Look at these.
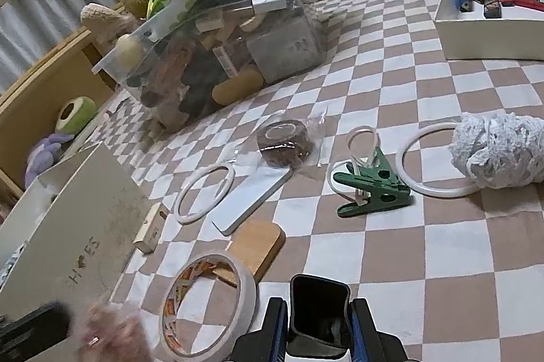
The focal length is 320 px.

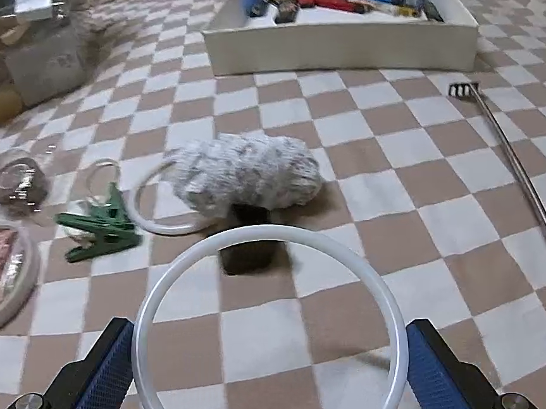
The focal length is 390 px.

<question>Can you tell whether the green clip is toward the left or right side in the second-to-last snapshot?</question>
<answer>Right</answer>
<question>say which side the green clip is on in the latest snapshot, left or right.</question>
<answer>Left</answer>
